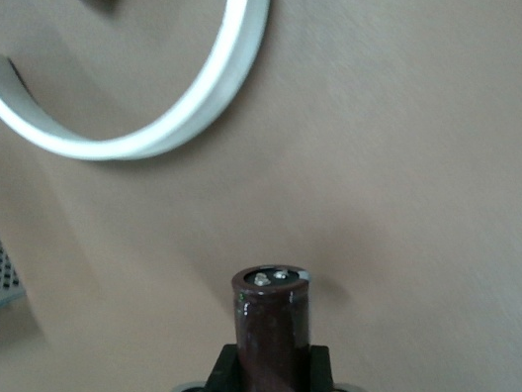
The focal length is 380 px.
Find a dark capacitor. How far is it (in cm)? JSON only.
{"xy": [271, 356], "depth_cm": 13.8}
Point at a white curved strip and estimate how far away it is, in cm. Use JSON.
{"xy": [162, 134], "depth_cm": 16.8}
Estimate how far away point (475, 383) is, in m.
0.179
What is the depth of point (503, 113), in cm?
15.6
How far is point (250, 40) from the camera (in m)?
0.165
